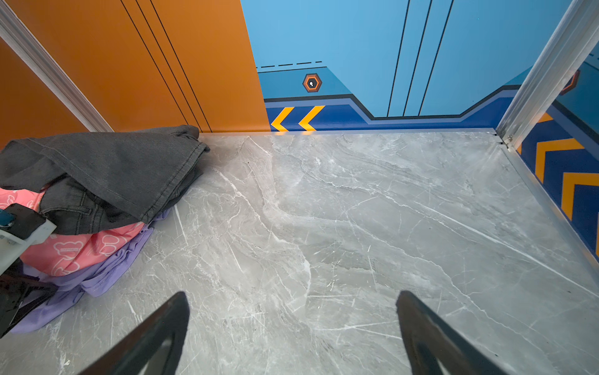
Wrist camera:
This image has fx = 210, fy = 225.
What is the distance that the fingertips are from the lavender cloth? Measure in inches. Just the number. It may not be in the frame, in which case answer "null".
17.1

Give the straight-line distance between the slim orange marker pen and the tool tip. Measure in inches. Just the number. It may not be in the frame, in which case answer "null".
null

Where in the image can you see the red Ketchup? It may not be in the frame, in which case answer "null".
null

